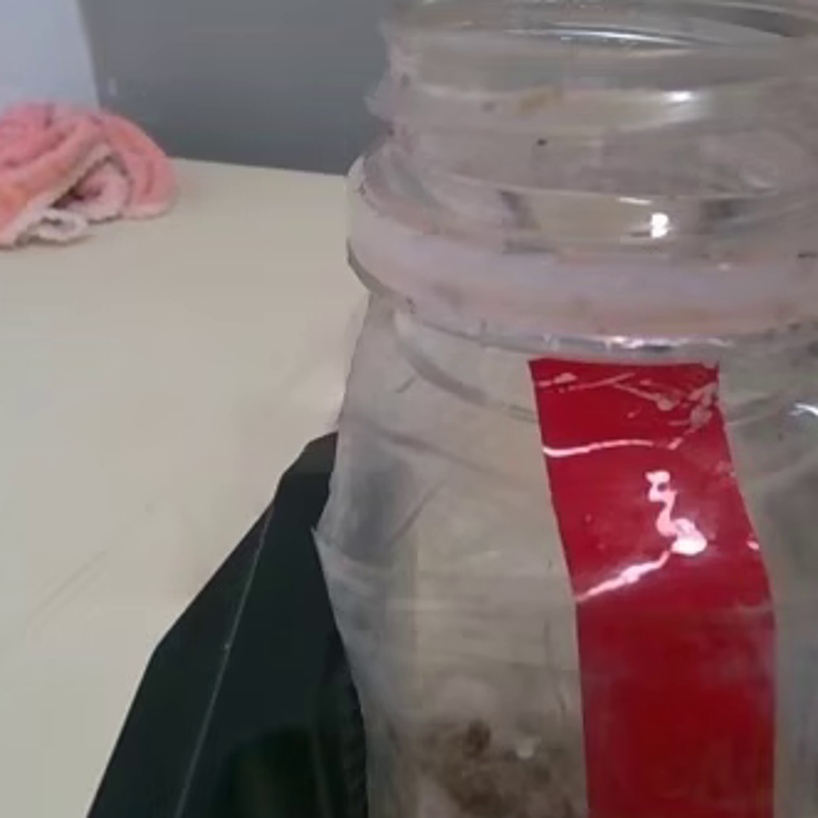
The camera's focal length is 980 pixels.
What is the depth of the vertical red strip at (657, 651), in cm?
5.6
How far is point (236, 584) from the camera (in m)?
0.07
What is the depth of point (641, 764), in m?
0.06
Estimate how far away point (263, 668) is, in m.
0.06
